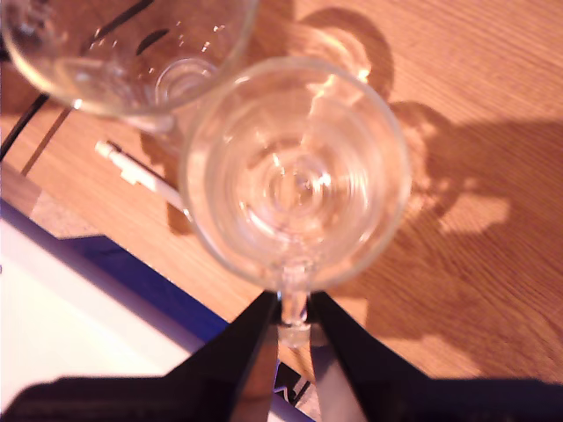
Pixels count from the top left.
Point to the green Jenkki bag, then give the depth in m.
No green Jenkki bag in view.
Tell me how far it is between the spot at (503, 257) and the spot at (526, 144). I need it in m. Leave out the unit.
0.059
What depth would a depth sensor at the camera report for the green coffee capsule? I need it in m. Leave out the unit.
No green coffee capsule in this image.
